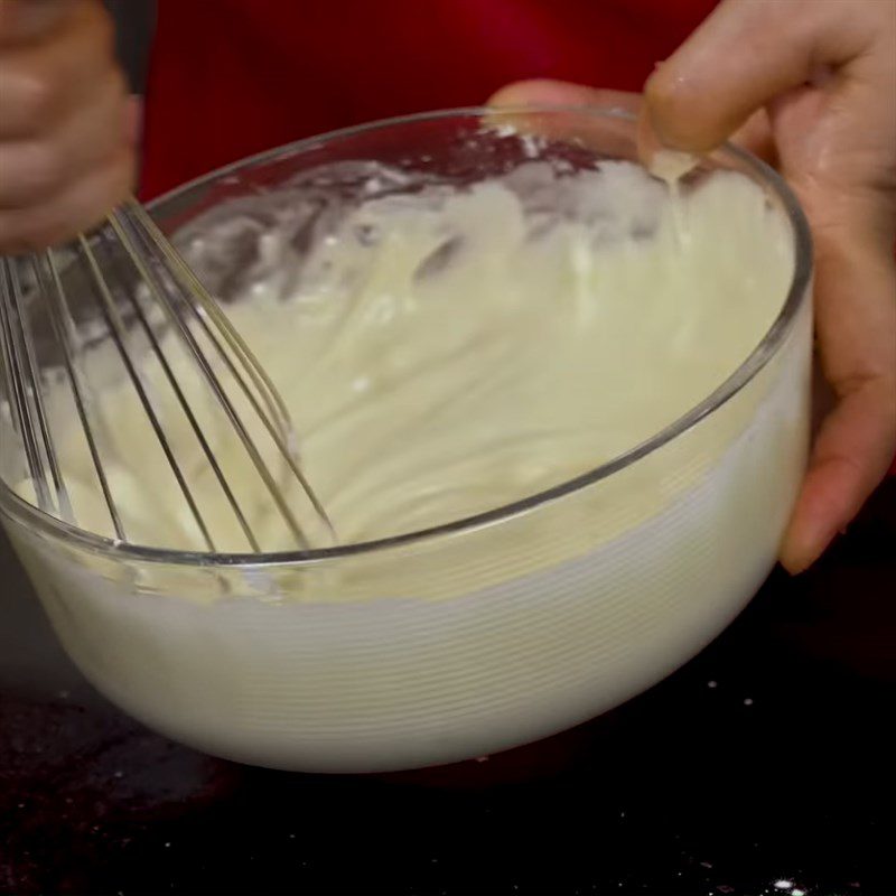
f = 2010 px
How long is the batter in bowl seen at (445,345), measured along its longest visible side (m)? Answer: 0.205 m
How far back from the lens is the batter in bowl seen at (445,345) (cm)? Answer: 53.0 cm
